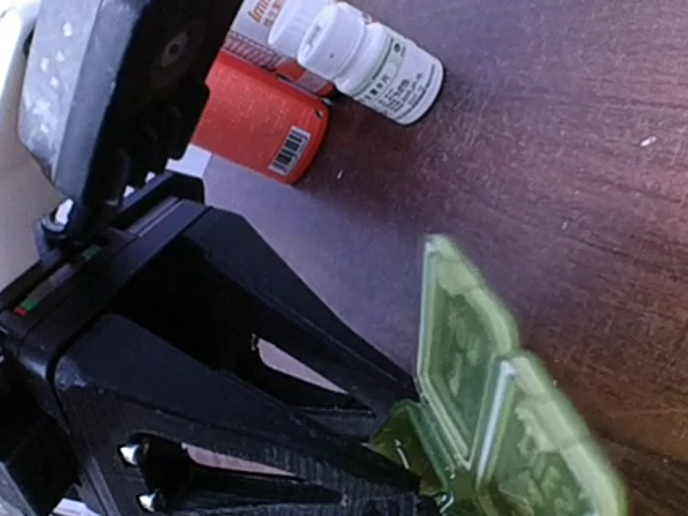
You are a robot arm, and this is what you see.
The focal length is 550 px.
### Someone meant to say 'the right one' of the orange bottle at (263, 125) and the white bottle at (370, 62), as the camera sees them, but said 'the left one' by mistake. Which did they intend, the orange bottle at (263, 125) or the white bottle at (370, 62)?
the white bottle

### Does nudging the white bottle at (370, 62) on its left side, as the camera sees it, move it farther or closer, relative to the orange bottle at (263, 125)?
farther

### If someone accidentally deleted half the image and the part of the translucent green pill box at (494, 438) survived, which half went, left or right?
left

